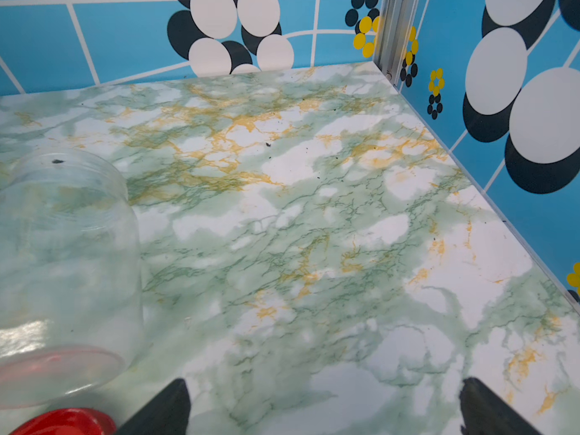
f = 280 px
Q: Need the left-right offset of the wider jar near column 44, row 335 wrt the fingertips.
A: Left: 12.8cm.
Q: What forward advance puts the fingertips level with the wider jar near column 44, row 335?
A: 3.3cm.
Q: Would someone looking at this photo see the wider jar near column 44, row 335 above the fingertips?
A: Yes.
